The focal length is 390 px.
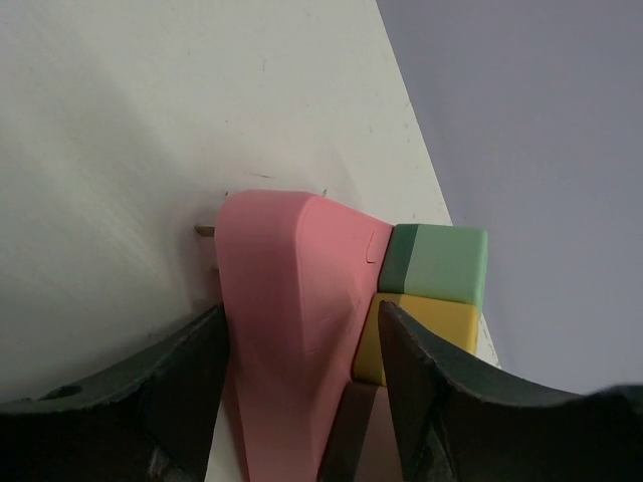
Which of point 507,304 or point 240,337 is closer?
point 240,337

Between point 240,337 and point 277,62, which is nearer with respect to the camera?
point 240,337

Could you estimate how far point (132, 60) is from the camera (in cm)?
12.7

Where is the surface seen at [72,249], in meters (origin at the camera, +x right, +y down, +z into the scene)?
(-0.072, 0.001, 0.109)

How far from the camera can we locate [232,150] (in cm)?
16.1

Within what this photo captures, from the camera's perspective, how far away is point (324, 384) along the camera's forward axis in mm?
133

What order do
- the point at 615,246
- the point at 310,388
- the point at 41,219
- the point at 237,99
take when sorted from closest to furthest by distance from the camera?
1. the point at 41,219
2. the point at 310,388
3. the point at 237,99
4. the point at 615,246

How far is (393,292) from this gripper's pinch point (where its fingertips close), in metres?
0.05

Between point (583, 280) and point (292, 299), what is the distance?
1.498ft

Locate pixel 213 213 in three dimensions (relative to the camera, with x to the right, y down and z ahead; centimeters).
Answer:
(-4.4, -1.2, 15.1)

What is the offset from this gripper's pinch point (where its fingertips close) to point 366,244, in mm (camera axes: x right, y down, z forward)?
(24, -24, 15)

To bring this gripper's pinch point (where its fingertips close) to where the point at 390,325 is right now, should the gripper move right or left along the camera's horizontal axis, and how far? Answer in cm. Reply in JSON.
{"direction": "right", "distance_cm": 2.8}

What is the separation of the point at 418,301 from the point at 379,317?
2.9cm

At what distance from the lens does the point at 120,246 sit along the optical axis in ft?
0.40

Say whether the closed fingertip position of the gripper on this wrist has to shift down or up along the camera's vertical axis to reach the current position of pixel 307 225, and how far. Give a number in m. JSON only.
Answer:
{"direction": "up", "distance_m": 0.030}

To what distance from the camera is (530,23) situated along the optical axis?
0.29 m

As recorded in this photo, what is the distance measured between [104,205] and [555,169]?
0.38m

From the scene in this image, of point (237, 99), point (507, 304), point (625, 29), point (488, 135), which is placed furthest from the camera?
point (507, 304)

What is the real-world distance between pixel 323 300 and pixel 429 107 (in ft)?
0.98

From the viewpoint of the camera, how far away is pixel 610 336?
0.50 metres

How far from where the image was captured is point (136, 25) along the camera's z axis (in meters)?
0.13

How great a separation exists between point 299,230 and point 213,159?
60 mm

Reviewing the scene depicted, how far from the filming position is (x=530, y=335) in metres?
0.56

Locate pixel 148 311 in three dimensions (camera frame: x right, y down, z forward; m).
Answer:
(-0.059, 0.022, 0.127)

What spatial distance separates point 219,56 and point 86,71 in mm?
57

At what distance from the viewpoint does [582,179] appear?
0.37 meters

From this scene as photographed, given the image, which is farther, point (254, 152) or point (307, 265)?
point (254, 152)
